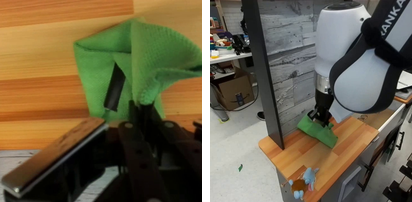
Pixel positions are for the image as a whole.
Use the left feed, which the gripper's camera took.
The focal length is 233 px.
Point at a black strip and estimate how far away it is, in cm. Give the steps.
Pixel: (116, 87)
Opposite edges: (109, 110), (120, 68)
Span in pixels = √((120 - 109)² + (110 - 68)²) = 43 px
Actual span ≈ 4.6 cm
Depth = focal length · actual span / span in pixels = 233 · 4.6 / 43 = 24.9 cm
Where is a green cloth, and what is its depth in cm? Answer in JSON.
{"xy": [145, 58], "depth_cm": 15.8}
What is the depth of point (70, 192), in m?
0.095
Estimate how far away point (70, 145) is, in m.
0.106
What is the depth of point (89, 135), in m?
0.114
